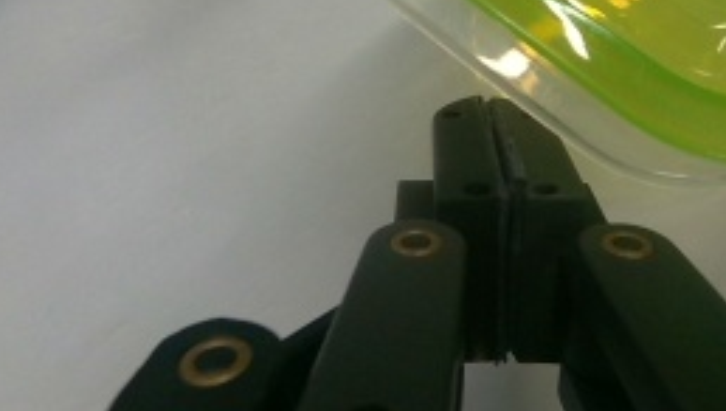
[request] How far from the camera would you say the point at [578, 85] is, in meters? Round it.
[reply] around 0.12 meters
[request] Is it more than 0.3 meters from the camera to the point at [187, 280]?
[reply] no
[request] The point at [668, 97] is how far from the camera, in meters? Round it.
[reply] around 0.11 meters
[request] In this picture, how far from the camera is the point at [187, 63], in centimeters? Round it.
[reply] around 14 centimeters
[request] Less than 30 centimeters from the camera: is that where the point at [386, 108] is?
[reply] yes
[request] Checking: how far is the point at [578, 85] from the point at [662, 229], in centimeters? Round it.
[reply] around 3 centimeters
